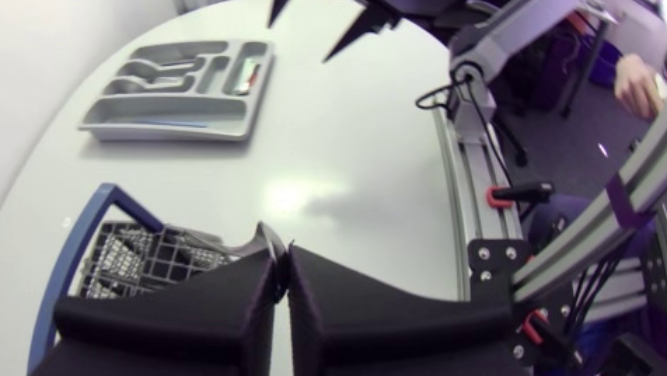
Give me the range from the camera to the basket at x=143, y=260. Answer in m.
It's roughly 0.254 meters from the lens.
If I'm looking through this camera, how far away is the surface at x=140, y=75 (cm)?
Close to 58.9 centimeters.
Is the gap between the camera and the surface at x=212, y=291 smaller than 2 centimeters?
No.
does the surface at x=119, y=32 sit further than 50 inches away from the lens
No.
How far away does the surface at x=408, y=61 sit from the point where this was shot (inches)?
Around 24.7 inches.
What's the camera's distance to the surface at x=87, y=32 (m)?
About 0.638 meters.
